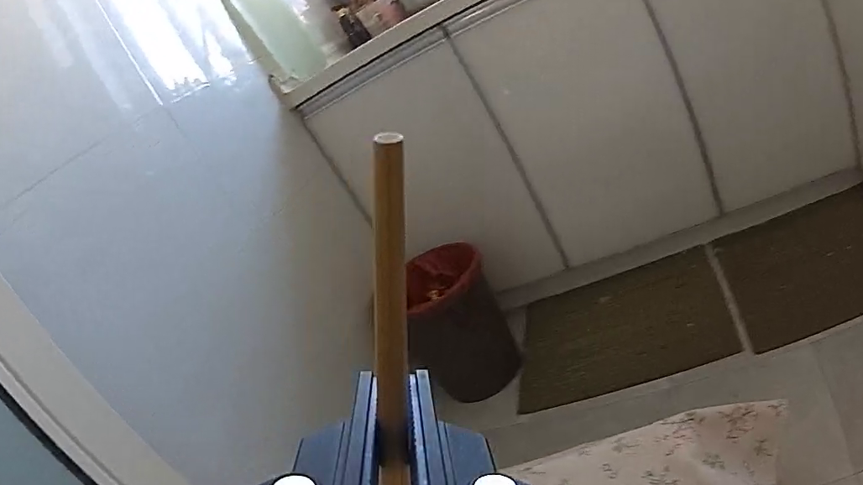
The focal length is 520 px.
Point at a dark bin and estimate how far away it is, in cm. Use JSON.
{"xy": [462, 341], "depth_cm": 108.1}
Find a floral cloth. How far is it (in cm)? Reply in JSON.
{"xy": [705, 469], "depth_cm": 44.8}
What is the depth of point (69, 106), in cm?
65.6
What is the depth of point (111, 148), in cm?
71.4
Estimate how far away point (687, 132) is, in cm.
95.8
